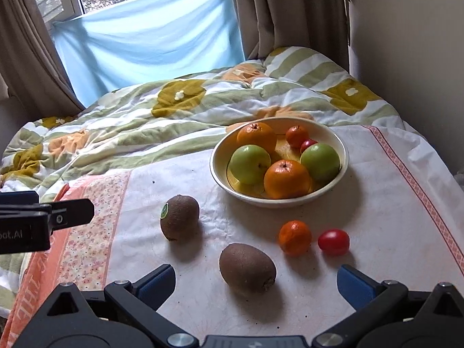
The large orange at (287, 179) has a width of 6 centimetres.
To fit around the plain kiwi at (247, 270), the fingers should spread 6 centimetres.
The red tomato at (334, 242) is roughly 3 centimetres across.
